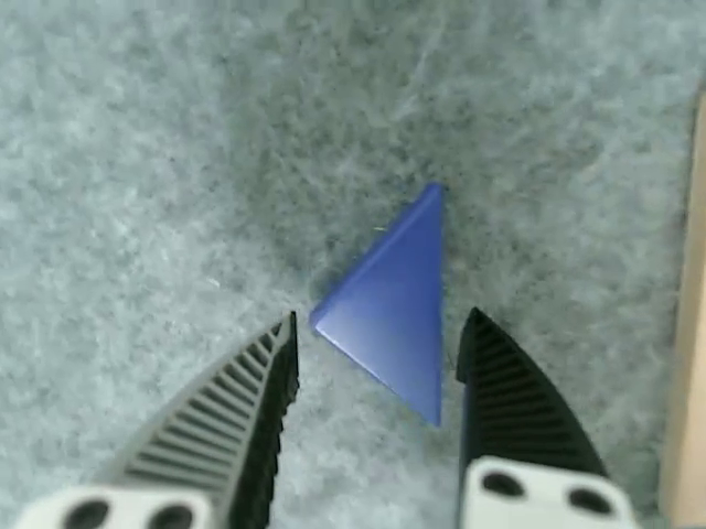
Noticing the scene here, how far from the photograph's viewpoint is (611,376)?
0.463 ft

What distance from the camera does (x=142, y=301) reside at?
14.0 cm

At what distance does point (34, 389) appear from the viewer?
14.9 cm

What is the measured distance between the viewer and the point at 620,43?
11.7cm

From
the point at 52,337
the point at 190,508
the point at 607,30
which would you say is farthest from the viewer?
the point at 52,337

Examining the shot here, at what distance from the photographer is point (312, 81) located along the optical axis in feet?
0.401

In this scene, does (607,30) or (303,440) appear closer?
(607,30)

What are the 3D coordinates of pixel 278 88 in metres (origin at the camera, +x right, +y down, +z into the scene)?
(-0.018, -0.044, 0.123)

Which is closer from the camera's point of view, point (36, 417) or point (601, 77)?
point (601, 77)

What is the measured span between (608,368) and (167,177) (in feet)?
0.431

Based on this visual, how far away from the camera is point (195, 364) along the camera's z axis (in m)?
0.145

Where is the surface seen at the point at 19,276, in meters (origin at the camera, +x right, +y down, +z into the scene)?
(-0.093, 0.002, 0.139)

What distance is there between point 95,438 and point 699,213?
7.05 inches

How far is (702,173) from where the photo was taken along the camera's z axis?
12.2 centimetres

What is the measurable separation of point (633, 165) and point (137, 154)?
12.6 centimetres

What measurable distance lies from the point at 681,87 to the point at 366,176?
0.078 meters

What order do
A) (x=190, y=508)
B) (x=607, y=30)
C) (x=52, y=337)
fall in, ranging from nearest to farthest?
(x=190, y=508)
(x=607, y=30)
(x=52, y=337)

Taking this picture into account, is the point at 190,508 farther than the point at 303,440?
No

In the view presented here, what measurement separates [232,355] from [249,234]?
37mm

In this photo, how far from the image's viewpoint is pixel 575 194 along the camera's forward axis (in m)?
0.128

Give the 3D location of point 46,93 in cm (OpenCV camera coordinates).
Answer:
(-7.6, -4.4, 12.5)

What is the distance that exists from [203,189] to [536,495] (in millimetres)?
103

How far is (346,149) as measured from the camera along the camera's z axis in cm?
12.7
